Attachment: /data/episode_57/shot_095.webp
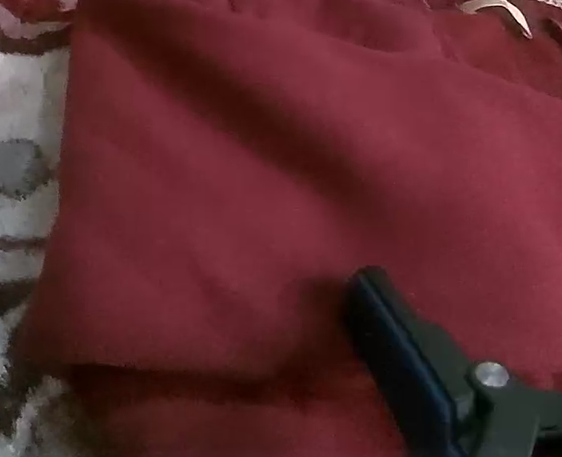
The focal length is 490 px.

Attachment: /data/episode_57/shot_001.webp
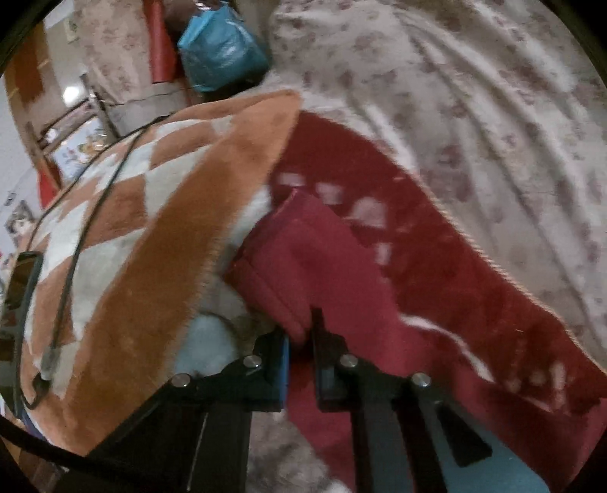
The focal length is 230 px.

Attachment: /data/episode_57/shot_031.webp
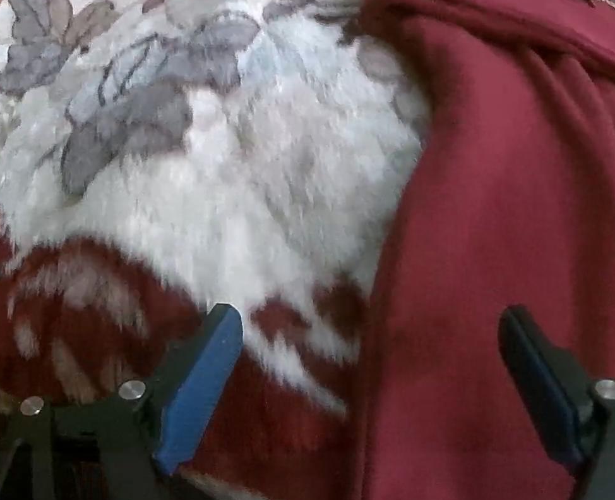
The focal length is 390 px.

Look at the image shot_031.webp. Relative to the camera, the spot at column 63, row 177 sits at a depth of 17 cm.
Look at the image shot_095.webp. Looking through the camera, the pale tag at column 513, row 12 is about 24 cm away.
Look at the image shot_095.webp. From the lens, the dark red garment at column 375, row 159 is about 14 cm away.
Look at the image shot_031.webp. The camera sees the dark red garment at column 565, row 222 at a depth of 14 cm.
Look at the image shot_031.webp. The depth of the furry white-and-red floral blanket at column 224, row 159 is 17 cm.
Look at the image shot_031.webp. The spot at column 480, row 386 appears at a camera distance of 13 cm.
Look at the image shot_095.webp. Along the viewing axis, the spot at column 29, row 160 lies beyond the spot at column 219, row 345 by 4 cm.
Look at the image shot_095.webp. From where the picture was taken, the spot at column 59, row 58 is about 18 cm away.
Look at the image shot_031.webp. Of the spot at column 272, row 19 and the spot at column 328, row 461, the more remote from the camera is the spot at column 272, row 19.
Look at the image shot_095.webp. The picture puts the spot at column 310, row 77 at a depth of 14 cm.
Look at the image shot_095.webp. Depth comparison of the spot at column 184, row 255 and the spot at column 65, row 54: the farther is the spot at column 65, row 54.
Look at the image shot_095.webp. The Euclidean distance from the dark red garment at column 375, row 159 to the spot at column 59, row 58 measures 14 cm.
